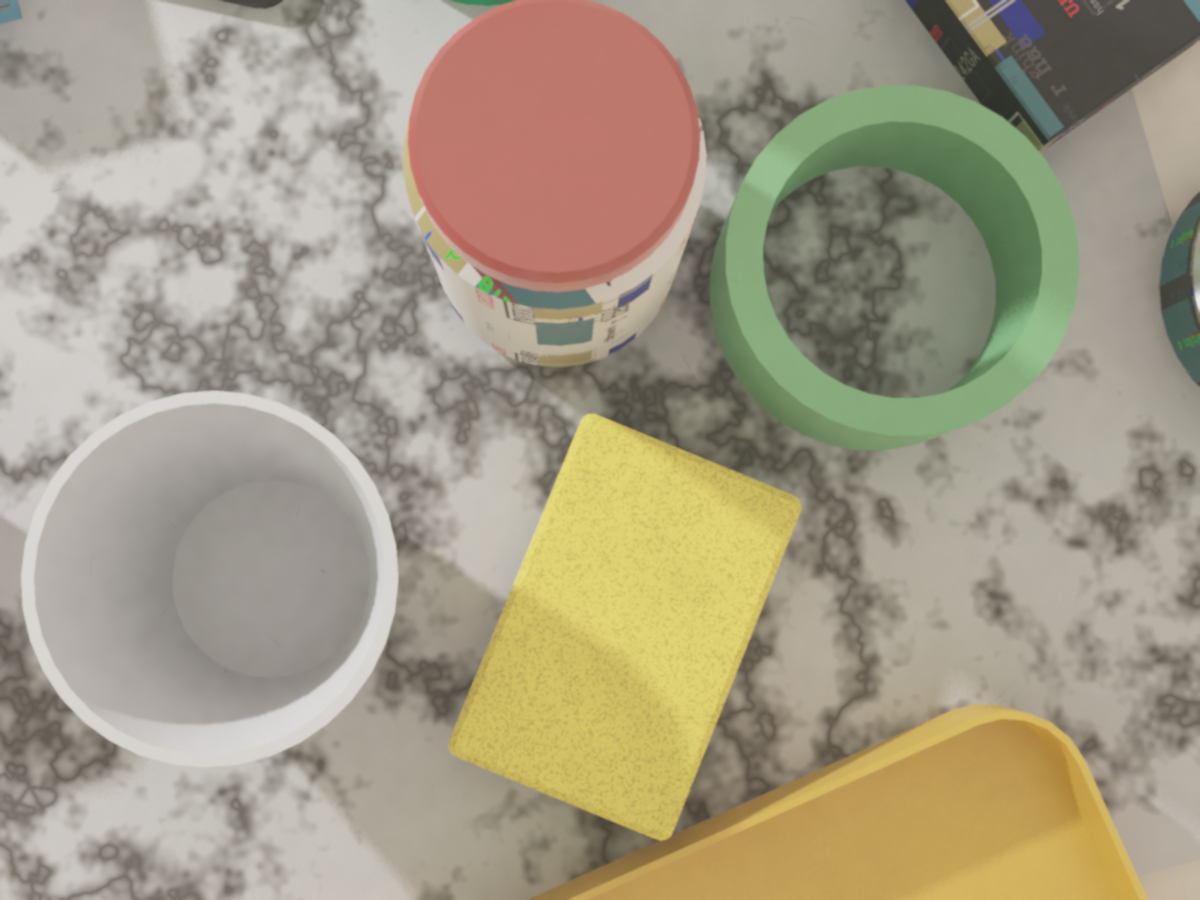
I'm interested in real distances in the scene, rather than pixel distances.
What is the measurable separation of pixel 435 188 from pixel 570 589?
5.14 inches

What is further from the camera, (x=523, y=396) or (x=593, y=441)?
(x=523, y=396)

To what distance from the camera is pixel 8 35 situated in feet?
1.608

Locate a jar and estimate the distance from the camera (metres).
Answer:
(554, 177), 0.361 metres

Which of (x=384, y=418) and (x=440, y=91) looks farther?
(x=384, y=418)

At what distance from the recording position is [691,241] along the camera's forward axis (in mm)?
489

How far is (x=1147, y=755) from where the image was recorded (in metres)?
0.480

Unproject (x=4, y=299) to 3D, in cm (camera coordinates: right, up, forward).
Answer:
(-17.6, 4.5, 48.4)

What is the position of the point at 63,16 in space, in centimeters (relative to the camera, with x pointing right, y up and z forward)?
(-16.1, 13.0, 49.1)

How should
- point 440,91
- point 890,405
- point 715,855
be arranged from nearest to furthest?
point 440,91 < point 890,405 < point 715,855

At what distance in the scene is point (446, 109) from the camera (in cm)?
36.2

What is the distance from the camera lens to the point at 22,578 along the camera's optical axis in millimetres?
392

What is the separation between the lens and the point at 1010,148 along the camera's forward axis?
0.445 m

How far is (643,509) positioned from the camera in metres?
0.447

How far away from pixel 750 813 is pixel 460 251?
18.7 cm

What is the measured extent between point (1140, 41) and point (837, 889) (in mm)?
260

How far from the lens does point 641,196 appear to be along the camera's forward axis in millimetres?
361
